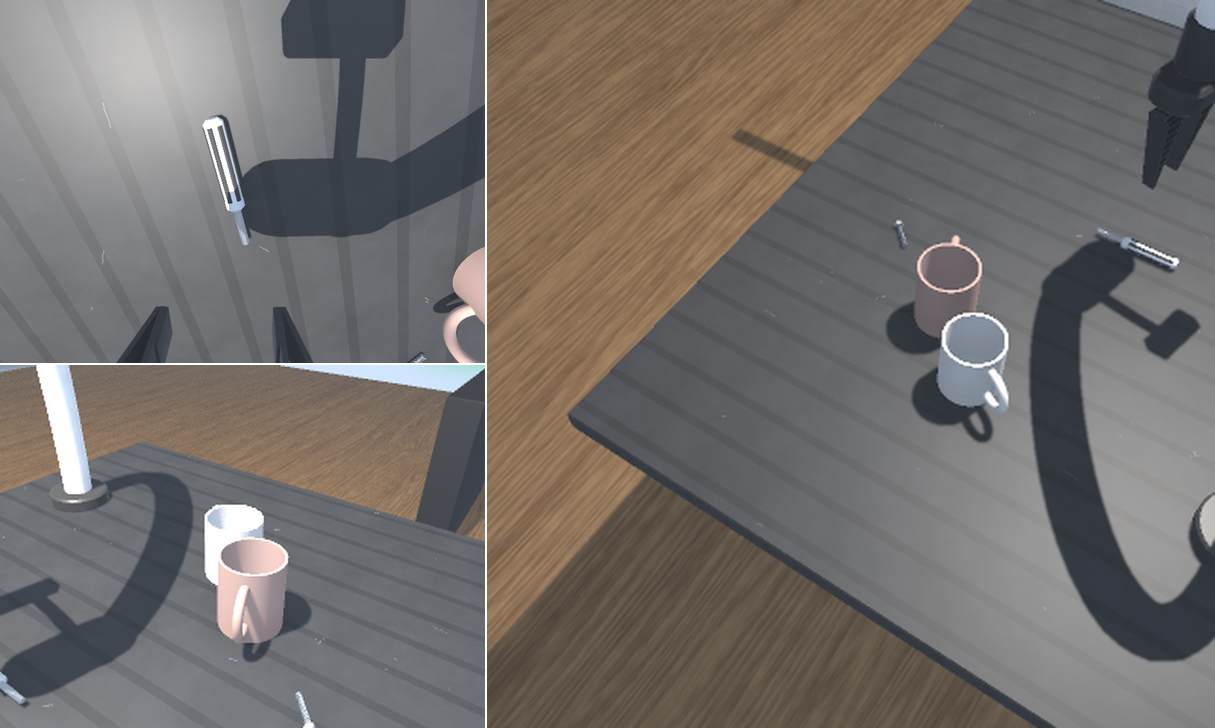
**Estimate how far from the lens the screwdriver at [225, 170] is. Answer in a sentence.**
The depth is 205 millimeters.

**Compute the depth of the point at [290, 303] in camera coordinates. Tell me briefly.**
Estimated at 278 millimeters.

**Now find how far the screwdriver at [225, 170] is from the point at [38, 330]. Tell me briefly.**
Looks like 251 millimeters.

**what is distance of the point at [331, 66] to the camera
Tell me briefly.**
193 millimeters, roughly.

